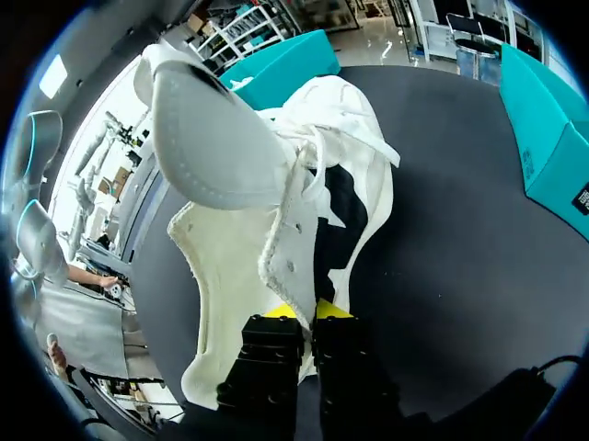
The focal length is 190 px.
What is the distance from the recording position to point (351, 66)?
1.297 ft

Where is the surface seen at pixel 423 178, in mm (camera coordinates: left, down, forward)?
(-146, -61, 210)

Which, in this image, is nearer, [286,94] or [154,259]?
[286,94]

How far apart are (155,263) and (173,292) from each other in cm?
18.0

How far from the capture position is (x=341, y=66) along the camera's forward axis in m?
0.410

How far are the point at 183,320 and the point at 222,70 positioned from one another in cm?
366.6

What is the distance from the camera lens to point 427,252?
0.592 feet

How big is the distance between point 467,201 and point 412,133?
0.438 ft

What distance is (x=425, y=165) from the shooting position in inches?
8.47

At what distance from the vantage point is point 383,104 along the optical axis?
0.287 meters

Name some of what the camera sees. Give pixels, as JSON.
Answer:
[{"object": "white shoe", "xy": [231, 249]}]

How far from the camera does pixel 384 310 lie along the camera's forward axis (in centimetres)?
17.8

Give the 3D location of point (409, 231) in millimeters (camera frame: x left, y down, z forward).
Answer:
(-114, 5, 197)

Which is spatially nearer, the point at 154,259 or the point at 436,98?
the point at 436,98

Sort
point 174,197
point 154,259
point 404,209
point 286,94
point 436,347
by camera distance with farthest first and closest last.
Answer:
point 174,197 > point 154,259 > point 286,94 > point 404,209 > point 436,347

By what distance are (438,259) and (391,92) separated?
328 millimetres

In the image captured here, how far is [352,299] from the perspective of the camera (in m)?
0.197

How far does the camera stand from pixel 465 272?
0.152 metres
